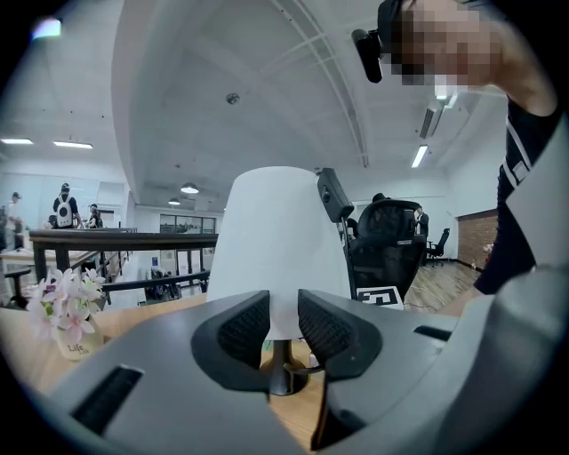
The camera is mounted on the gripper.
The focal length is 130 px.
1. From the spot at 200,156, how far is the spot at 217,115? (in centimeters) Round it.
195 cm
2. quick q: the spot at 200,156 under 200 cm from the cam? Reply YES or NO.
NO
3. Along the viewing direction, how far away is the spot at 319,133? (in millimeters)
3272 mm
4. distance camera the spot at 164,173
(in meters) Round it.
4.32 m
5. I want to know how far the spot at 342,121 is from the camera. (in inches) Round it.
107 in
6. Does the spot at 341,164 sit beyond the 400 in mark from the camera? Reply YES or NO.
NO
